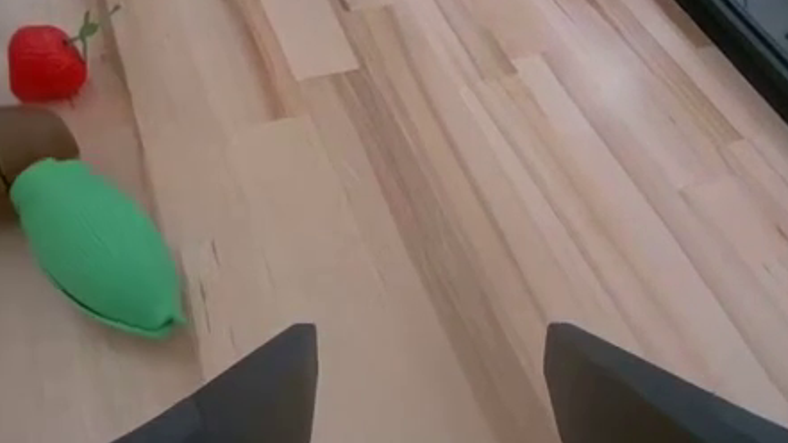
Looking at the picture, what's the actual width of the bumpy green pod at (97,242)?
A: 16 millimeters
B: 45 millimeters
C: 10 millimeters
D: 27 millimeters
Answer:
B
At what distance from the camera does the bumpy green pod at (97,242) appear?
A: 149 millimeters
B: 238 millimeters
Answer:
B
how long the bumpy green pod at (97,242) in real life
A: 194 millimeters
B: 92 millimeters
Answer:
B
